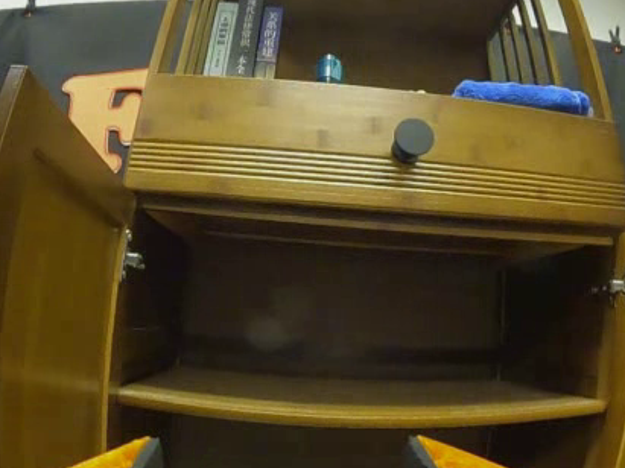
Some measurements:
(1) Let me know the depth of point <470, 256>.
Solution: 86.5 cm.
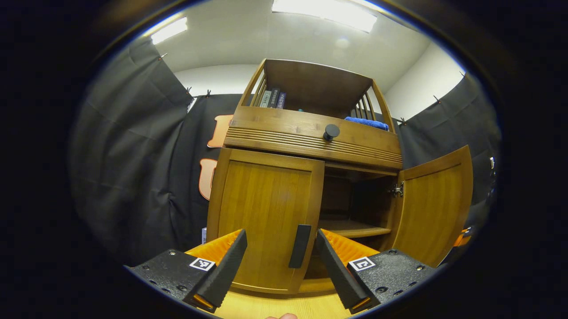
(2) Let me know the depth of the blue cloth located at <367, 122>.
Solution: 41.9 cm.
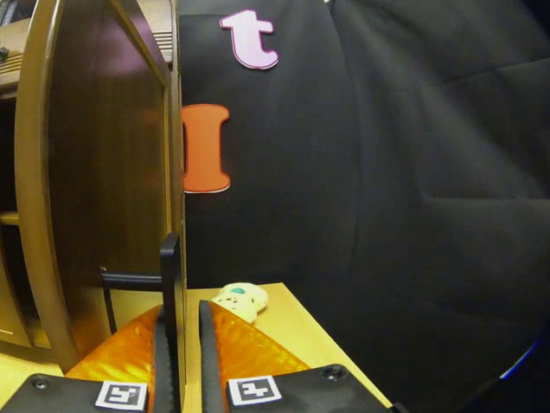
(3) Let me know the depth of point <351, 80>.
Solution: 90.5 cm.
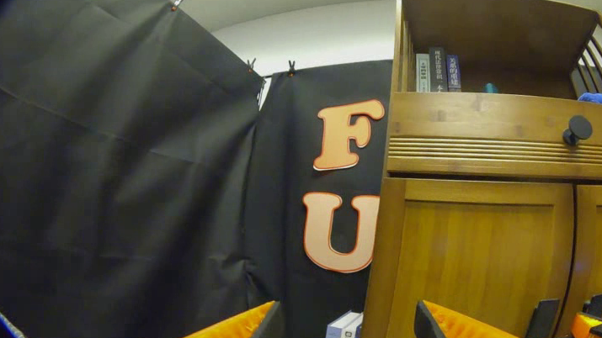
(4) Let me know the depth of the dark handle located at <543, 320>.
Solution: 16.7 cm.
